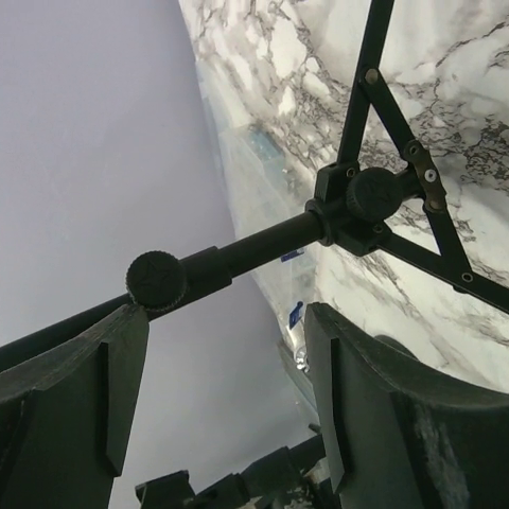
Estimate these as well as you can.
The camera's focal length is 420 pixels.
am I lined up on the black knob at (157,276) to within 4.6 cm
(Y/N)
Y

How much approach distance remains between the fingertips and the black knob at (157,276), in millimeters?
about 12 mm

